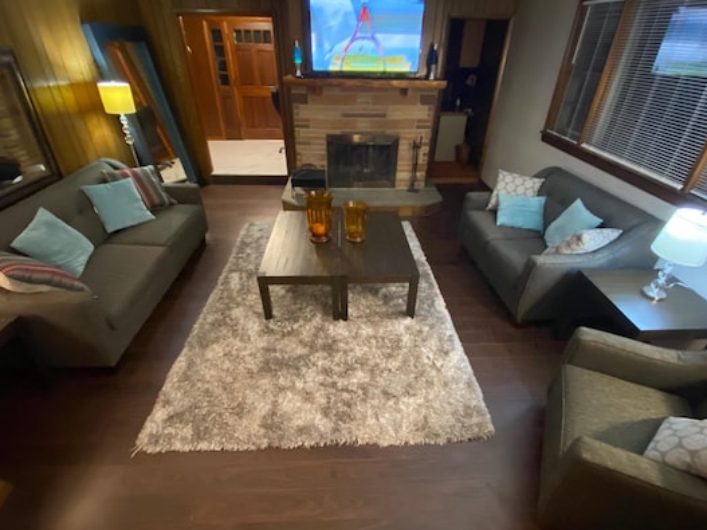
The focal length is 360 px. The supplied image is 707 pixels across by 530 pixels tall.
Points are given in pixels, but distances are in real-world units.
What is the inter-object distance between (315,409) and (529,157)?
11.9 feet

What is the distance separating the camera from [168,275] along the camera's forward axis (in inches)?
107

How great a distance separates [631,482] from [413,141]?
3.97 m

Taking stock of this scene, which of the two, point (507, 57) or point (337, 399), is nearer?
point (337, 399)

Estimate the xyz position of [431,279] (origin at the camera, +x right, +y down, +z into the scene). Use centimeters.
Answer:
(66, 13, 308)

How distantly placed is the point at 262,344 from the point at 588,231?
7.43 feet

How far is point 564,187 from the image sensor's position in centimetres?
304

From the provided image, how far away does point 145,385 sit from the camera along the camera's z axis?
6.95 feet

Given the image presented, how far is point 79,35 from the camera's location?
3.32 m

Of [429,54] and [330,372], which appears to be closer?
[330,372]

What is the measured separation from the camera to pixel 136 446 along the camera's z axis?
1791 millimetres

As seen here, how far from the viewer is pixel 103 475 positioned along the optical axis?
5.48 feet

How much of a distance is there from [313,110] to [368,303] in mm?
2618

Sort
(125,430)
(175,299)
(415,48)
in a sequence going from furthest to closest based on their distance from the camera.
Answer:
1. (415,48)
2. (175,299)
3. (125,430)

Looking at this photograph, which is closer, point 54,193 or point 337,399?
point 337,399

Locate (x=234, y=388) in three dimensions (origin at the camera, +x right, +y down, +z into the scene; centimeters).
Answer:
(-69, 72, 208)

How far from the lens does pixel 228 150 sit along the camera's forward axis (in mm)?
6269

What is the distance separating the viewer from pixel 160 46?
4371mm

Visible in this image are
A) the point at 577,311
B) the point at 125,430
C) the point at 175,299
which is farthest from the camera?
the point at 175,299

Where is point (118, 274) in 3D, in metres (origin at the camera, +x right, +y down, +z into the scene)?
(-1.53, 0.07, 2.39)

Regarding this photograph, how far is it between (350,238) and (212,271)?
133cm

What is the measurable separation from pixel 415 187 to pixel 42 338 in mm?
3887

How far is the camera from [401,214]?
4.35 metres
